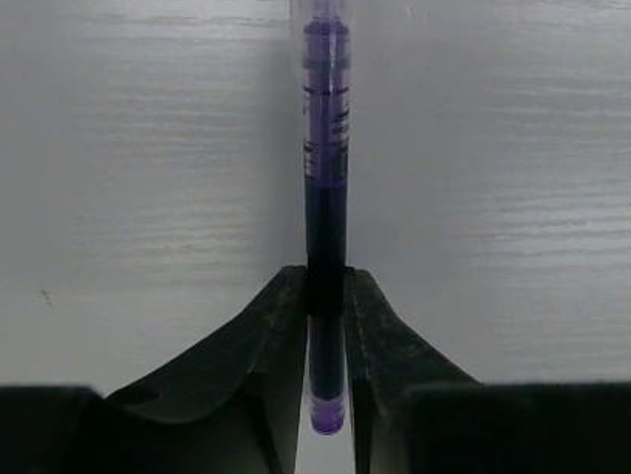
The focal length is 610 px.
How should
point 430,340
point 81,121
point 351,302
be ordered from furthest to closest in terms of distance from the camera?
point 430,340
point 81,121
point 351,302

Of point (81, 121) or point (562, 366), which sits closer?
point (81, 121)

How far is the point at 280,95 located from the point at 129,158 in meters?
0.040

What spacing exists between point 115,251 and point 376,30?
3.38 inches

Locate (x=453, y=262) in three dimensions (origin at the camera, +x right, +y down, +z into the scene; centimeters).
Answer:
(3.6, 0.6, 15.5)

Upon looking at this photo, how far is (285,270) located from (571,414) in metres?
0.109

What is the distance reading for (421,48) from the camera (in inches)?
5.22

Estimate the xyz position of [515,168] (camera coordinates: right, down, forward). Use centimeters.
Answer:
(4.8, -1.7, 14.3)

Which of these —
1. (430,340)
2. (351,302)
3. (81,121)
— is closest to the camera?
(351,302)

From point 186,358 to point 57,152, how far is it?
80mm

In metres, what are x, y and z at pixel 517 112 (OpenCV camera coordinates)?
(0.047, -0.029, 0.137)

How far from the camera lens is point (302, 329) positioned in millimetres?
137

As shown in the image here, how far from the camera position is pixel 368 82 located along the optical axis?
136 mm

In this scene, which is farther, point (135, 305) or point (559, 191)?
point (135, 305)

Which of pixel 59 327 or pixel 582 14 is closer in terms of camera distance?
pixel 582 14

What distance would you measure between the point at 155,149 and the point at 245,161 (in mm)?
22

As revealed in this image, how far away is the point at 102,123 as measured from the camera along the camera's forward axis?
144 millimetres

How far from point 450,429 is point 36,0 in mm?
136

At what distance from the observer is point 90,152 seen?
0.147 m

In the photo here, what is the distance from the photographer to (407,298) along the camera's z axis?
0.160 metres

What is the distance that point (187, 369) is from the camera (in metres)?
0.086

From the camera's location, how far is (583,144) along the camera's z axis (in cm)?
14.0

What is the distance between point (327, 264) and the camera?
135 mm
